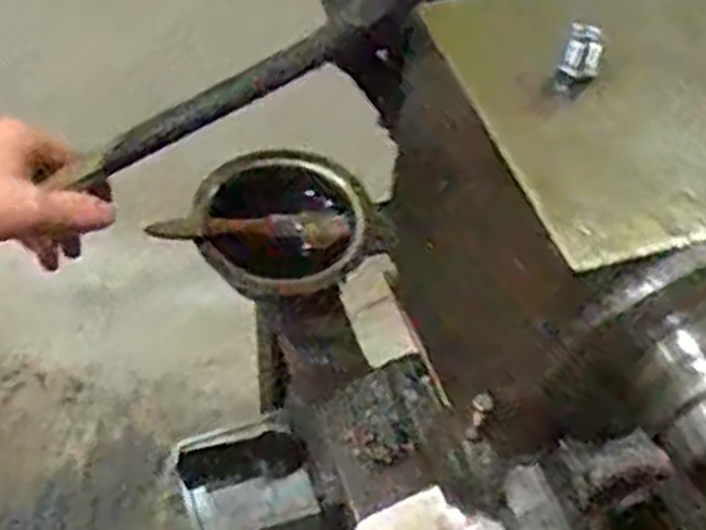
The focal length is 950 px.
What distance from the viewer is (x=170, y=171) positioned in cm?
148.7

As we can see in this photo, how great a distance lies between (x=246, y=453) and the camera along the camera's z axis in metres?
0.69

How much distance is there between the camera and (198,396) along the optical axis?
4.926 feet

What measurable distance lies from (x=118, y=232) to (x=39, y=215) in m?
1.16

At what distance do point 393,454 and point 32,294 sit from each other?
0.99 metres

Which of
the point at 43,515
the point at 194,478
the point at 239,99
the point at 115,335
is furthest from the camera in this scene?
the point at 115,335

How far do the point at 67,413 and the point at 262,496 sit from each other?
84.7 cm

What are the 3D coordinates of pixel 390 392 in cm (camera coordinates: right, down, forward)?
(2.8, 9.5, 70.1)

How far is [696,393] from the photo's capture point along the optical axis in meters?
0.41

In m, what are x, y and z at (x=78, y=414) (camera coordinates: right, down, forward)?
(-0.436, 0.237, 1.471)

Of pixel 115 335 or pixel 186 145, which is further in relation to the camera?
pixel 115 335

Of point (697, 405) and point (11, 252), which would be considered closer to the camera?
point (697, 405)

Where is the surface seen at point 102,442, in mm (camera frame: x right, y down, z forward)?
(-393, 279, 1453)

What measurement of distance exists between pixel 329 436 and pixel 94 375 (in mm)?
896

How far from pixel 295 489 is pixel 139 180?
93.3cm

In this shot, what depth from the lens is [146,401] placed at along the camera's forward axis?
1501 mm

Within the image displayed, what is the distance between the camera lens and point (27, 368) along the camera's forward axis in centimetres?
153.5

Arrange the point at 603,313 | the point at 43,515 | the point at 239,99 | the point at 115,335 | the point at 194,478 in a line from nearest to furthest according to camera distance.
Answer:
the point at 603,313 < the point at 239,99 < the point at 194,478 < the point at 43,515 < the point at 115,335

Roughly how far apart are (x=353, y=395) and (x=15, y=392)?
987 millimetres

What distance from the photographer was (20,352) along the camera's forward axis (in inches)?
60.22

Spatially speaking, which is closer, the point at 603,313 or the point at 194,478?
the point at 603,313

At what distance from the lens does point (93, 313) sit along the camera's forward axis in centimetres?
165.5

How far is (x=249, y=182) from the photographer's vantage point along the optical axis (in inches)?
28.30
